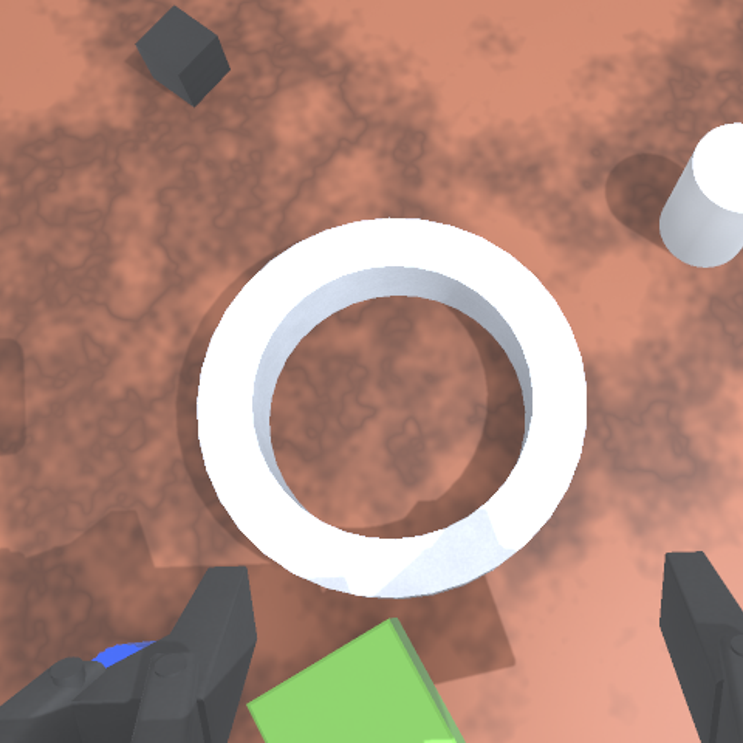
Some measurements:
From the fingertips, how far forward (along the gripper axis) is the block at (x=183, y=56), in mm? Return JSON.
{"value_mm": 160}

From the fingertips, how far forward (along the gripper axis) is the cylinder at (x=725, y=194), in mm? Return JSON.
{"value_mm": 107}

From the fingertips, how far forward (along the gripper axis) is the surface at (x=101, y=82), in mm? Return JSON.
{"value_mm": 176}

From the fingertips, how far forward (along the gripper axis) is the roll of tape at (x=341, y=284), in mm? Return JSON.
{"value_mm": 112}

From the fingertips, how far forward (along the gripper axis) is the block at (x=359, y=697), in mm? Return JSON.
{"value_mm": 28}

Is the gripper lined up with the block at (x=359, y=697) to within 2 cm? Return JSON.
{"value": false}

